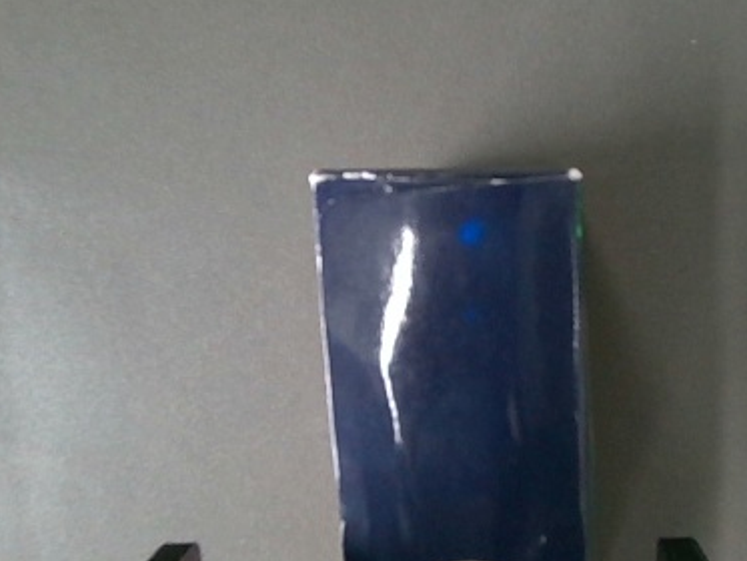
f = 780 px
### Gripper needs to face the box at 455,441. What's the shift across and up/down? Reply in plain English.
Shift it 0.008 m to the right and 0.035 m up.

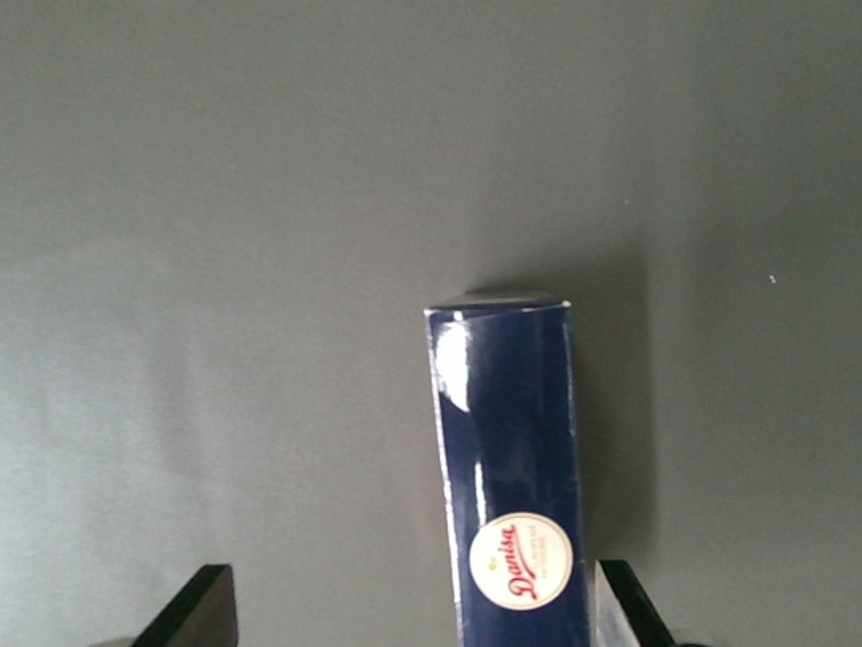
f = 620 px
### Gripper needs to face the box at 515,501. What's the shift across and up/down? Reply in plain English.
Shift it 0.030 m to the right and 0.009 m up.

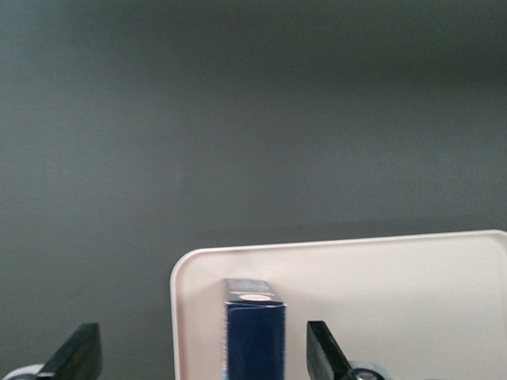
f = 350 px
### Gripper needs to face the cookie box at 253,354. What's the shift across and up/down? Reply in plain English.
Shift it 0.031 m to the right and 0.057 m down.

